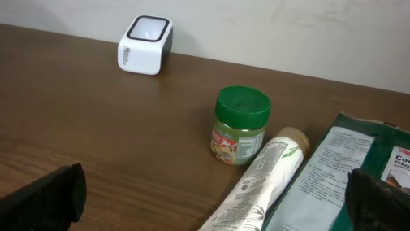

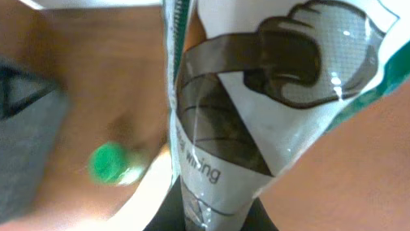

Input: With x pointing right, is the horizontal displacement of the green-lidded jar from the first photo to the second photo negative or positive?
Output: negative
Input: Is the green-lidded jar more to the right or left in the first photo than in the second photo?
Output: right
